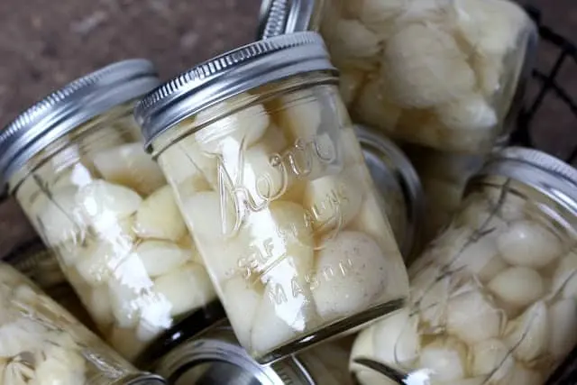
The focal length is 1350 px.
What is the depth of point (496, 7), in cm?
67.7
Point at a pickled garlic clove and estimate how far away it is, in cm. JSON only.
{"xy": [349, 275], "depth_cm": 57.7}
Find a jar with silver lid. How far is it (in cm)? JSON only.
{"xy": [276, 195], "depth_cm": 57.5}
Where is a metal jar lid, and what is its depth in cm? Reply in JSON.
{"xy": [230, 79], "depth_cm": 57.2}
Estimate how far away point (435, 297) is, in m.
0.621
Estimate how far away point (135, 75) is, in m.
0.652
